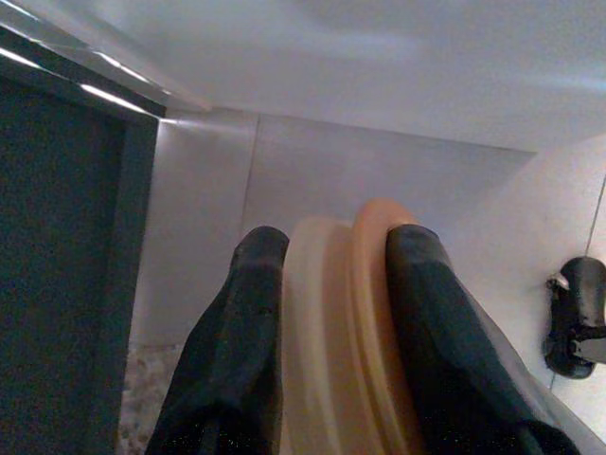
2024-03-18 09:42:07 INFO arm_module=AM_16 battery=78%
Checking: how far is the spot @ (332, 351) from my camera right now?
About 6.9 cm.

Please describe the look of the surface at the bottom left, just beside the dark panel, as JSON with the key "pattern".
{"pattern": "mottled"}

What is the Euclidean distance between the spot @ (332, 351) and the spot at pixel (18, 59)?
About 50.0 cm apart.

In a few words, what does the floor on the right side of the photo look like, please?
Pale tiles with thin dark joints

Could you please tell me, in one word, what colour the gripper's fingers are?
Black

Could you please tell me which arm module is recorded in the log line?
AM_16

